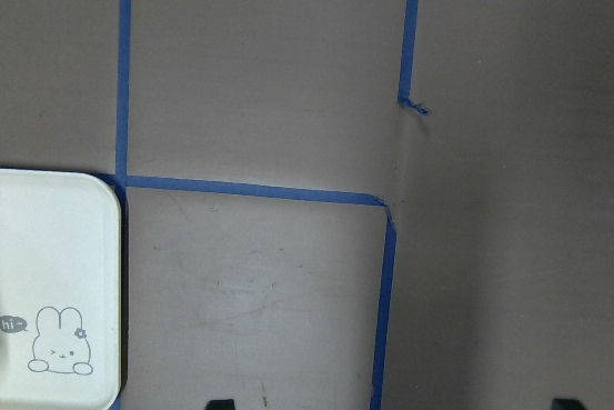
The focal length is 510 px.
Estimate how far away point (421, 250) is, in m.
0.459
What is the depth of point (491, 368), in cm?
47.4
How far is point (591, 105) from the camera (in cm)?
44.2
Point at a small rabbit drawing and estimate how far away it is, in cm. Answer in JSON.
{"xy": [60, 347], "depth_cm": 47.0}
